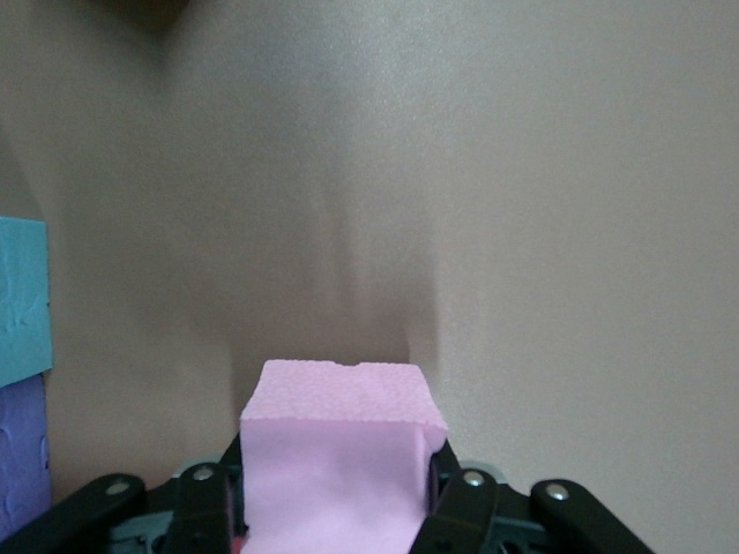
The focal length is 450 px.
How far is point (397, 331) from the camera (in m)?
0.186
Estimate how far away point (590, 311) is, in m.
0.193
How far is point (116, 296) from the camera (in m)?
0.177
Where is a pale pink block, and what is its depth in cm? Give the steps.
Position in the image: (340, 439)
Edge pixels: (243, 457), (428, 457)
Size in pixels = 428 - 243 = 185 px
Real size ~ 5.1 cm
Distance = focal length * real size / size in pixels = 450 * 5.1 / 185 = 12.4 cm
